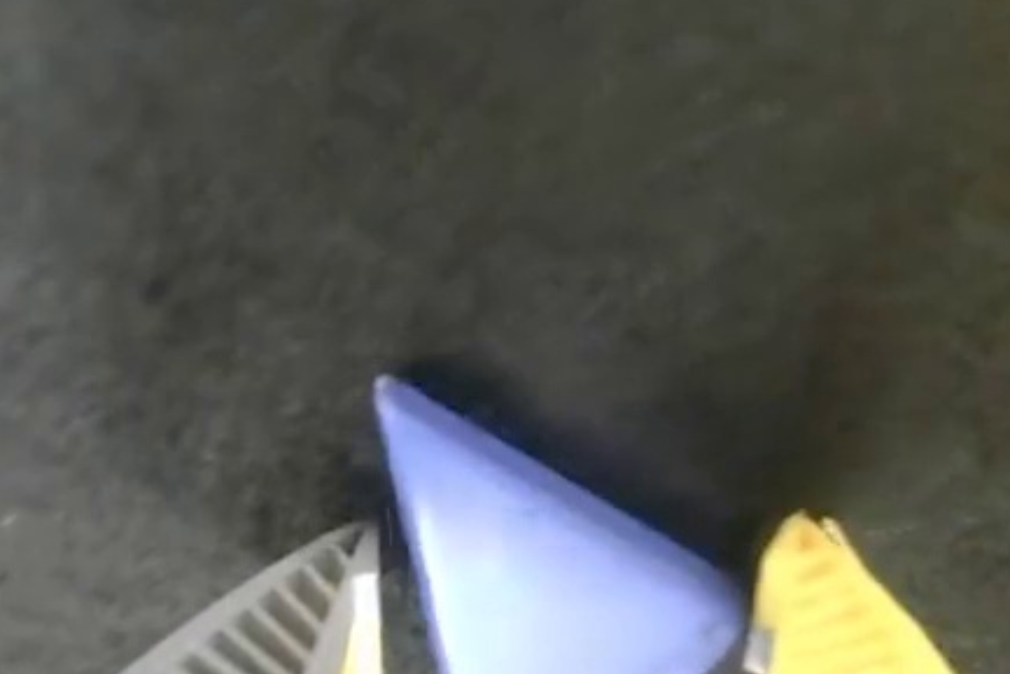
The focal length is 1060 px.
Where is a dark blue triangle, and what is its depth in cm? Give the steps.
Position in the image: (574, 623)
Edges: (432, 638), (718, 571)
Span in pixels = √((718 - 432)² + (638 - 571)²) = 294 px
Actual span ≈ 3.3 cm
Distance from the camera = focal length × actual span / span in pixels = 1060 × 3.3 / 294 = 11.9 cm
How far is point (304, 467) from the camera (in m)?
0.12
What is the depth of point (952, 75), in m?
0.10
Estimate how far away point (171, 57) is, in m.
0.10
